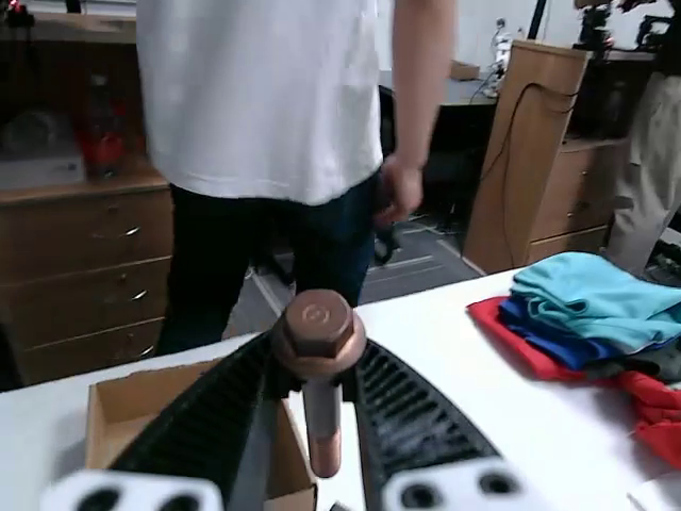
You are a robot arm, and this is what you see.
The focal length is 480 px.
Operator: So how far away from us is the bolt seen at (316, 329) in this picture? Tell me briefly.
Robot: About 11.4 centimetres from the camera.
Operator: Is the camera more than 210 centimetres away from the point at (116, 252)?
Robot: no
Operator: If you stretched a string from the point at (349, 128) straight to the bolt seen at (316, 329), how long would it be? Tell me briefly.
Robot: approx 58.9 centimetres
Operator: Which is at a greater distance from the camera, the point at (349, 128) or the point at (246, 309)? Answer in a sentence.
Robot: The point at (246, 309) is further.
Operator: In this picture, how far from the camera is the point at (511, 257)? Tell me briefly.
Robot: Estimated at 212.5 centimetres.
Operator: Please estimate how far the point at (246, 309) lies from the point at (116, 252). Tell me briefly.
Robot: Just about 70.7 centimetres.
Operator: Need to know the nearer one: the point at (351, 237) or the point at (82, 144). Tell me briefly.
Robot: Should be the point at (351, 237).
